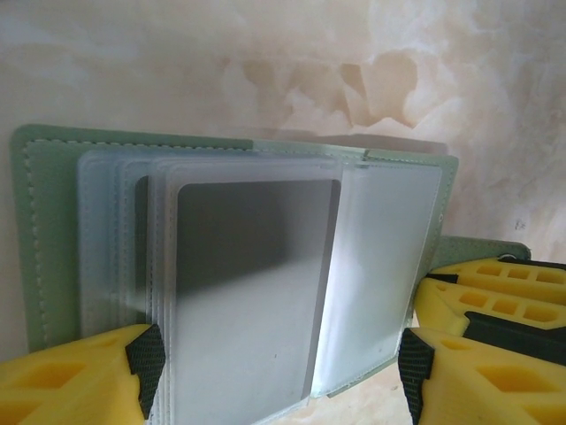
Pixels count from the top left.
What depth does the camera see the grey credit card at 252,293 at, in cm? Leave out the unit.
10.5
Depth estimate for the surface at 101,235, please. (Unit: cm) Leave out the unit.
8.4
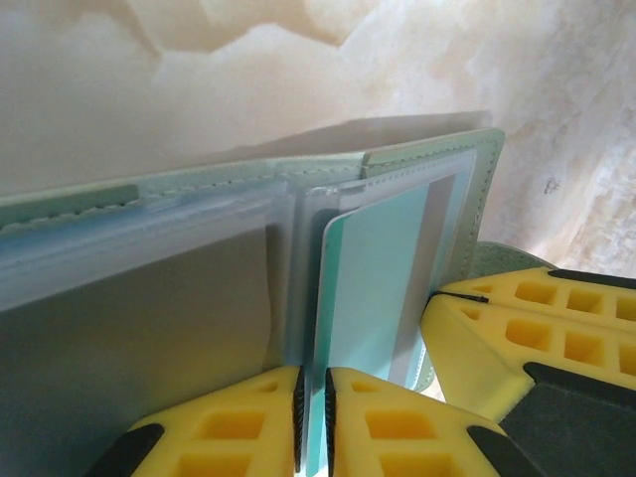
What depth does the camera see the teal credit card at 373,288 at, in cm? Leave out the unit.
10.4
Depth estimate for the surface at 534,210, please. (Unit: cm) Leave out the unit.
16.6
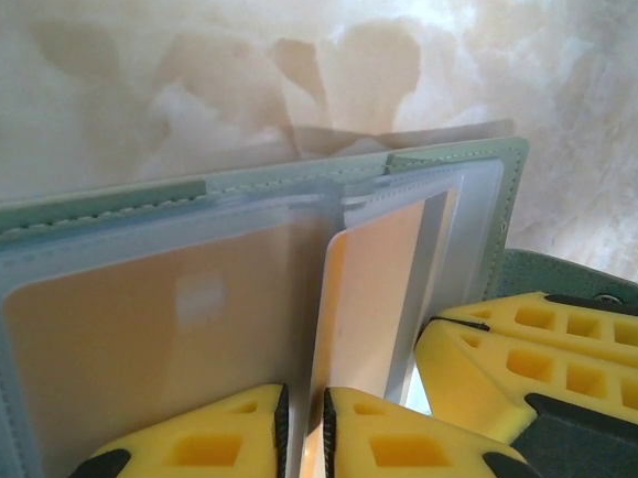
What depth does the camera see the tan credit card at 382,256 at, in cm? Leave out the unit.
10.1
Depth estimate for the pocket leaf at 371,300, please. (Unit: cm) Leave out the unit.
10.3
